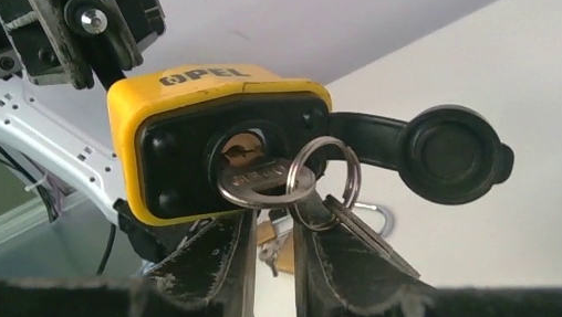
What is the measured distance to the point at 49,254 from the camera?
740 millimetres

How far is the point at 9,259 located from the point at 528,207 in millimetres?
754

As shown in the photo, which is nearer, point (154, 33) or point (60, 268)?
point (154, 33)

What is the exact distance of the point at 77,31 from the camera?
13.2cm

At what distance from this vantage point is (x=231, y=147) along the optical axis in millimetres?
108

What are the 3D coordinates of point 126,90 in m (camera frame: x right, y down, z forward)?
(-0.036, -0.016, 0.111)

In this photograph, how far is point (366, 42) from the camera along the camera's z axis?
817mm

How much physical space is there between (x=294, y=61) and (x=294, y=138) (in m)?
0.714

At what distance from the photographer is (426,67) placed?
2.313 ft

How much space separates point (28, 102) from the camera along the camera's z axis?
508 mm

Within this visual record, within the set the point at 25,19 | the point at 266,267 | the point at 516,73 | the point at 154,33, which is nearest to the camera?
the point at 25,19

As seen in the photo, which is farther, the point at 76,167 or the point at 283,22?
the point at 283,22

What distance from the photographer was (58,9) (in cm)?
13.7

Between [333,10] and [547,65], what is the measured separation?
12.91 inches

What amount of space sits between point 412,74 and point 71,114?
47.1cm

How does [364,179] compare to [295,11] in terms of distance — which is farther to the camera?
[295,11]

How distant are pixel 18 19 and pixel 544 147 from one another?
525 millimetres

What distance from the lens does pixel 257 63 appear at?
79.8 centimetres

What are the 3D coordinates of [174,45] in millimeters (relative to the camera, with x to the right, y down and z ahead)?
(-169, -179, 747)

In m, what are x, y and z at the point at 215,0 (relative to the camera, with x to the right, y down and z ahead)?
(-0.100, -0.242, 0.717)

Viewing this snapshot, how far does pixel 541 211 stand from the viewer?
0.474 meters

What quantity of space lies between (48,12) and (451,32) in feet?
2.338

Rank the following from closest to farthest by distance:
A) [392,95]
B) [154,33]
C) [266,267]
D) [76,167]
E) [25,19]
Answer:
[25,19]
[154,33]
[76,167]
[266,267]
[392,95]
